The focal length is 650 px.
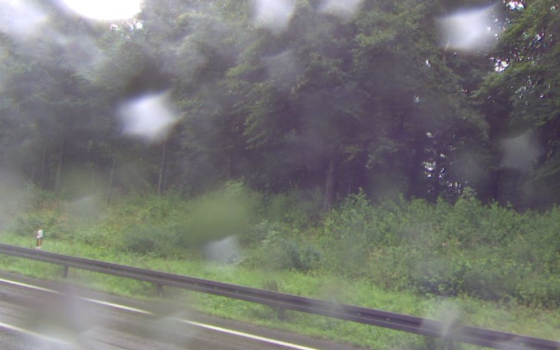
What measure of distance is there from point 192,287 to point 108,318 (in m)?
3.85

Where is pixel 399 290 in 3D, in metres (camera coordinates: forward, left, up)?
(15.33, -2.85, -2.63)

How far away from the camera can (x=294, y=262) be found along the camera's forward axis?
1791 cm

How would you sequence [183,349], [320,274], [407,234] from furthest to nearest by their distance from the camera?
1. [407,234]
2. [320,274]
3. [183,349]

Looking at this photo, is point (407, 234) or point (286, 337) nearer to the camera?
point (286, 337)

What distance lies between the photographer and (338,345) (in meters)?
12.0

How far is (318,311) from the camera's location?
13.1 metres

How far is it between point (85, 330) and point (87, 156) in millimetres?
35687

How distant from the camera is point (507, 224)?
57.6ft

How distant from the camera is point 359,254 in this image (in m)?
17.4

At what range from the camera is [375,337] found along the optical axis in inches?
488

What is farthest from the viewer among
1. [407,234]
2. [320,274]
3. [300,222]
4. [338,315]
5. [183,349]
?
[300,222]

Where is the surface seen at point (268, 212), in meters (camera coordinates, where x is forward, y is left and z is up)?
(23.91, 0.37, -1.31)

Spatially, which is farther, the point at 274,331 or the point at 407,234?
the point at 407,234

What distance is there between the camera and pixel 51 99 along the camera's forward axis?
3164cm

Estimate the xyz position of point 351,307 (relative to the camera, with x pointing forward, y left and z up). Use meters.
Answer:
(12.57, -1.37, -2.46)

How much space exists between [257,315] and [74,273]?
809cm

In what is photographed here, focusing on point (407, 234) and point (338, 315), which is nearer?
point (338, 315)

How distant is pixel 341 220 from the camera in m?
21.1

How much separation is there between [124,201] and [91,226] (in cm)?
431

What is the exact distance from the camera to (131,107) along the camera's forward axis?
3121 centimetres

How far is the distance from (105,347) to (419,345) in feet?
19.0

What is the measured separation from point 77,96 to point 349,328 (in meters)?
21.7
